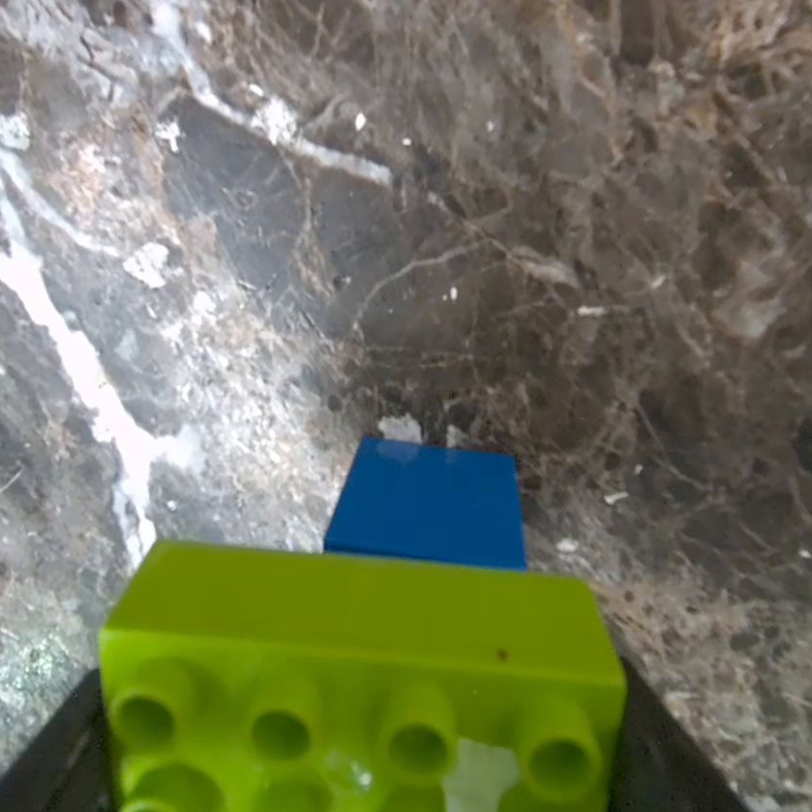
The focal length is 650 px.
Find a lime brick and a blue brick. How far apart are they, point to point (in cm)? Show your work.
Lime brick: pixel (362, 710), depth: about 7.8 cm
Blue brick: pixel (427, 501), depth: about 11.7 cm
Gap across the image: about 1.8 cm
Depth gap = 11.7 - 7.8 = 3.9 cm
Total distance = sqrt(gap across the image^2 + depth gap^2) = sqrt(1.8^2 + 3.9^2) = 4.3 cm
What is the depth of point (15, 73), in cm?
13.4
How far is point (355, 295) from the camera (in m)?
0.132
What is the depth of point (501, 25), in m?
0.117
